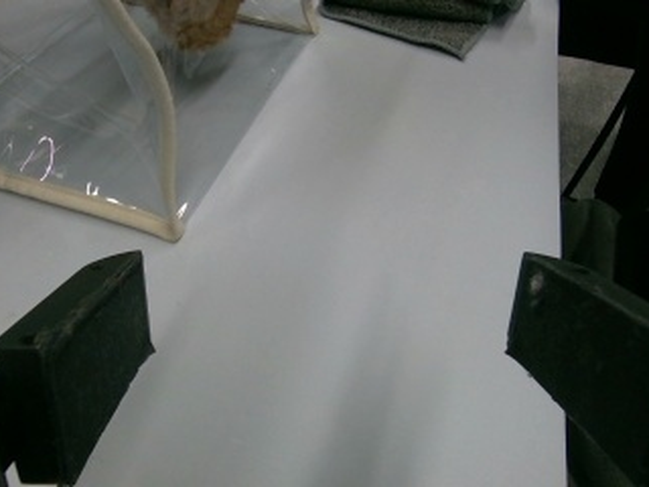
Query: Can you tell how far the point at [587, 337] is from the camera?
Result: About 3.1 in.
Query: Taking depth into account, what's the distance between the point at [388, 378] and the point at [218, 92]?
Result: About 9.3 in.
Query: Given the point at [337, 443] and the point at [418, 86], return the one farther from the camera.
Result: The point at [418, 86].
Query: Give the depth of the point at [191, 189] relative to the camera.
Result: About 10.3 in.
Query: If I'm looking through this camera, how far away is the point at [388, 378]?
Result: About 8.0 in.
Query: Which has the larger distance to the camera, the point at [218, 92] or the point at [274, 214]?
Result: The point at [218, 92].
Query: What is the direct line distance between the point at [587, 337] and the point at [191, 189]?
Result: About 8.9 in.
